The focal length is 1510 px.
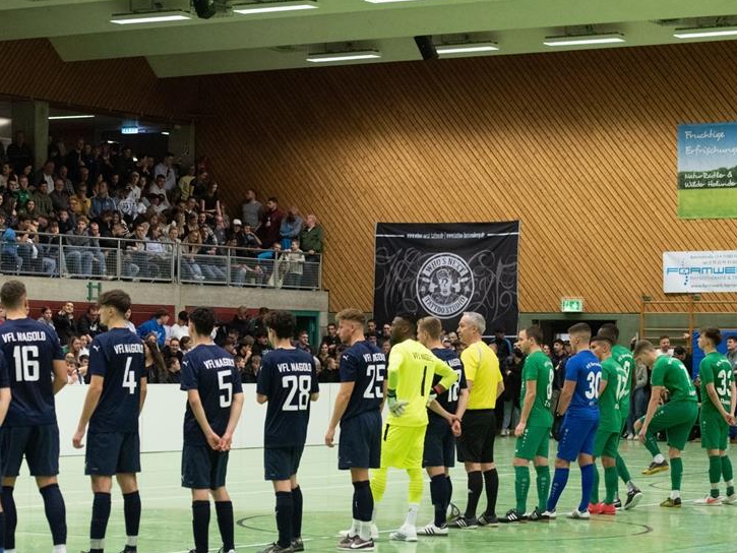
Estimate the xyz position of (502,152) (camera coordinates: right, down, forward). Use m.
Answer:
(3.27, -3.01, 36.84)

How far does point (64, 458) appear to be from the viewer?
2440 cm

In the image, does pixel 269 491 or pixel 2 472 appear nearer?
pixel 2 472

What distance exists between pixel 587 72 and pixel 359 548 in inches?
973

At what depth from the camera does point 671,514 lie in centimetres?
1654

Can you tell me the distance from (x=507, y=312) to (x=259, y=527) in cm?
2162

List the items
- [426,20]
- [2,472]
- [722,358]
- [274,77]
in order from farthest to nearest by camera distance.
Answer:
[274,77], [426,20], [722,358], [2,472]

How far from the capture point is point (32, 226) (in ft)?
98.7

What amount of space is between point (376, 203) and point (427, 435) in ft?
79.2

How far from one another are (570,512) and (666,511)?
1.34 meters

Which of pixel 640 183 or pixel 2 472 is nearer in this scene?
pixel 2 472

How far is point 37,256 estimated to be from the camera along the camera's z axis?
29901mm

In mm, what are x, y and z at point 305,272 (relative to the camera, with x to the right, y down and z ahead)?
(-1564, -88, 37499)

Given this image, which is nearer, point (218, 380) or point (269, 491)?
point (218, 380)

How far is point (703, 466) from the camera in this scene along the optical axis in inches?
999

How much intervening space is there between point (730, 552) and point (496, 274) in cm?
2348

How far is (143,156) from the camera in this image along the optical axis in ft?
132

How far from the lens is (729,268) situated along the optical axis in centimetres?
3413

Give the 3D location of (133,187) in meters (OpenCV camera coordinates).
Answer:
(-5.54, -2.10, 35.65)

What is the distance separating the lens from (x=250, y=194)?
127ft

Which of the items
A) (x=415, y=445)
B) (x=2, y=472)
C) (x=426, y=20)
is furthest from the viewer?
(x=426, y=20)

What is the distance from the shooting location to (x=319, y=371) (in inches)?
1219

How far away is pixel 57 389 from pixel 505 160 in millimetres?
26488
